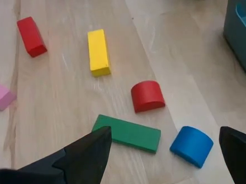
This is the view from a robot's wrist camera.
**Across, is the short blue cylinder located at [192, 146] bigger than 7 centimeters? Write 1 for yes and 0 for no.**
0

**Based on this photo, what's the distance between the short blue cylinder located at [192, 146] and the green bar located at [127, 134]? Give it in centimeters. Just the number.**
6.8

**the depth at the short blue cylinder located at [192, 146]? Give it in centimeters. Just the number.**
17.9

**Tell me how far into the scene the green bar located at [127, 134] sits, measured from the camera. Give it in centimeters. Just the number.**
19.5

